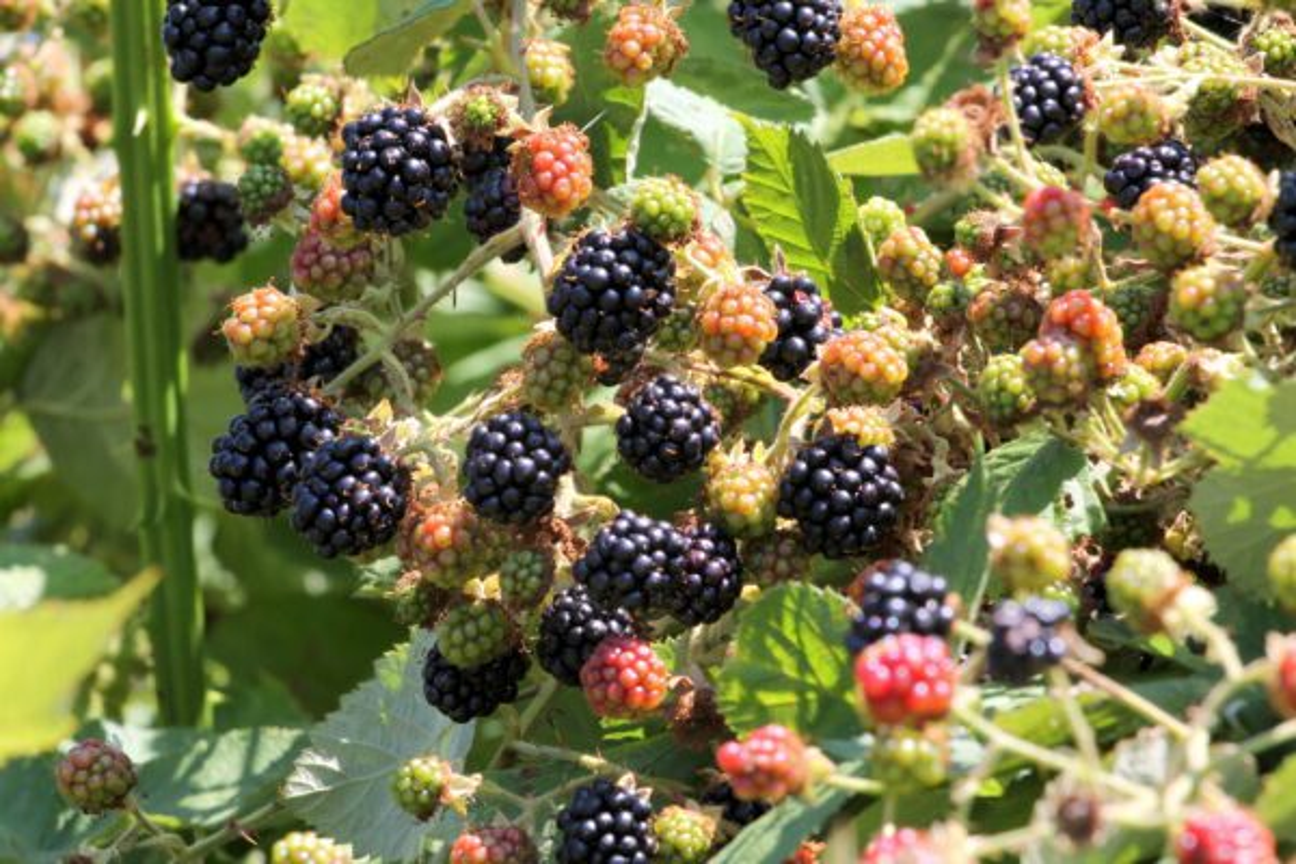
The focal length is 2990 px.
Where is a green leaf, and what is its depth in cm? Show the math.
Position in the image: (806, 214)
Endpoints: (746, 117), (865, 307)
Size in the image = sqrt((865 - 746)**2 + (307 - 117)**2) = 224 px
Actual size ~ 4.0 cm
Distance = focal length * actual size / size in the image = 2990 * 4.0 / 224 = 53.4 cm
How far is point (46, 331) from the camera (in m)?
0.692
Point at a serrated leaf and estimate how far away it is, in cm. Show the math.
Position in the image: (791, 666)
Endpoints: (789, 724), (795, 584)
Size in the image = sqrt((795 - 789)**2 + (724 - 584)**2) = 140 px
Actual size ~ 2.1 cm
Distance = focal length * actual size / size in the image = 2990 * 2.1 / 140 = 44.9 cm
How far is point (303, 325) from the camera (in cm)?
50.9
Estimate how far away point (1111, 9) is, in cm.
51.1
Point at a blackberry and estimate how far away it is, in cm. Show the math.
Position in the image: (396, 171)
Endpoints: (394, 236), (398, 106)
Size in the image = sqrt((398 - 394)**2 + (236 - 106)**2) = 130 px
Actual size ~ 2.2 cm
Distance = focal length * actual size / size in the image = 2990 * 2.2 / 130 = 50.6 cm
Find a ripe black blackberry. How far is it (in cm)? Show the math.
Position in the image: (612, 292)
Endpoints: (573, 344), (653, 240)
Size in the image = sqrt((653 - 573)**2 + (344 - 240)**2) = 131 px
Actual size ~ 2.1 cm
Distance = focal length * actual size / size in the image = 2990 * 2.1 / 131 = 47.9 cm
